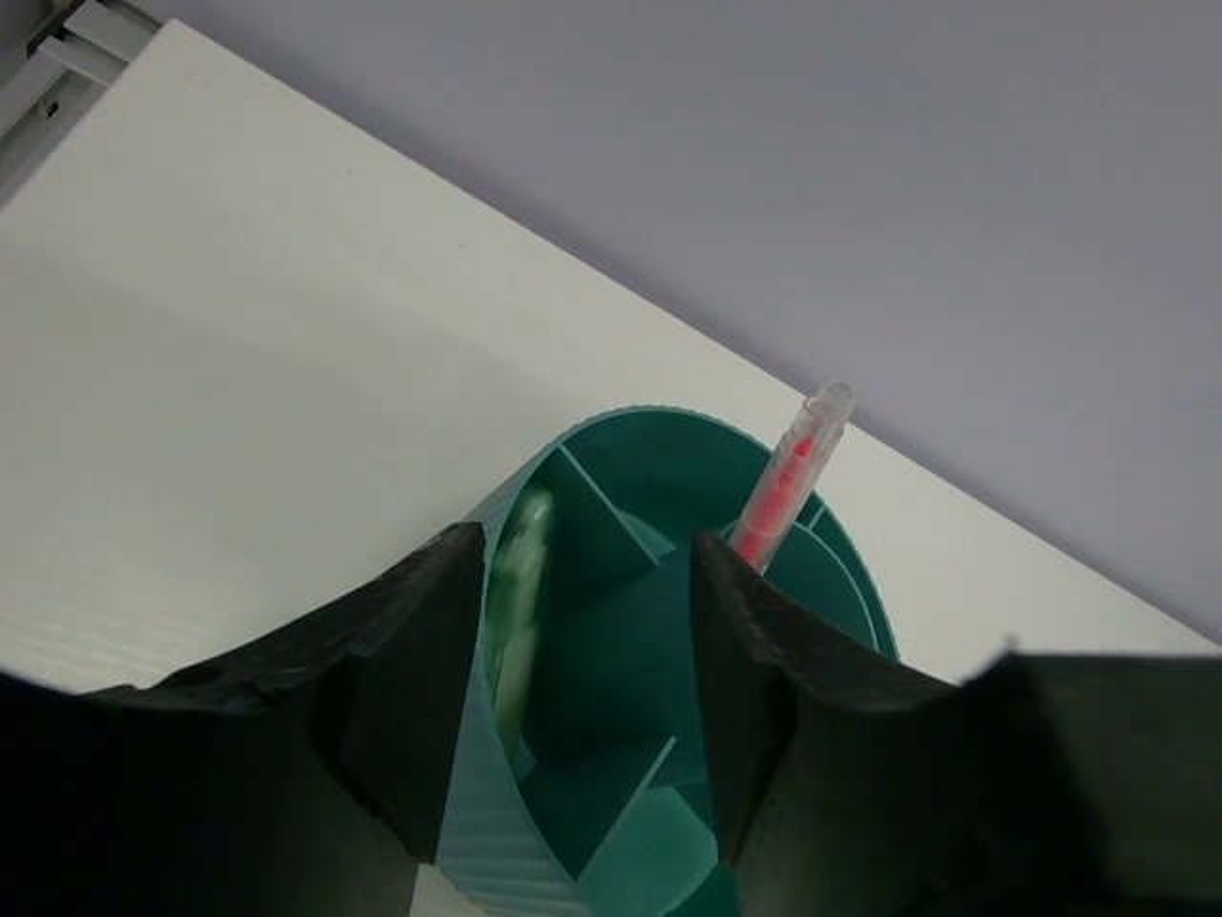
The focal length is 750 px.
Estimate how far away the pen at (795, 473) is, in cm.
16.5
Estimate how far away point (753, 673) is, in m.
0.079
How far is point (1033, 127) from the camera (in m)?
0.304
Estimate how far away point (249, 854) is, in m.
0.061
